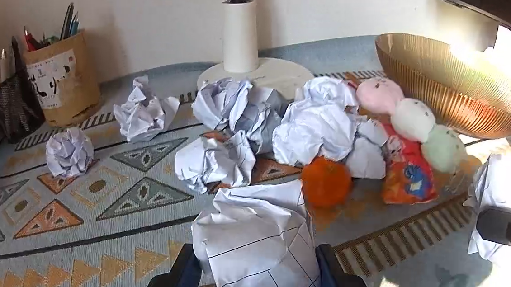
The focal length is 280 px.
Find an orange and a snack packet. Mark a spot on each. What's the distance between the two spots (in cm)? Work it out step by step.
Orange: at (326, 182), depth: about 19.6 cm
Snack packet: at (409, 175), depth: about 20.5 cm
Difference in the image plane: about 7.7 cm
Depth difference = 20.5 - 19.6 = 0.9 cm
Straight-line distance = sqrt(difference in the image plane^2 + depth difference^2) = sqrt(7.7^2 + 0.9^2) = 7.8 cm
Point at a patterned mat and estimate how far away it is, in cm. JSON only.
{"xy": [76, 238], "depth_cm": 19.3}
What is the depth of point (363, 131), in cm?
20.9
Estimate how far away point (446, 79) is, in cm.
39.0
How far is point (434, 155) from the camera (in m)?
0.19
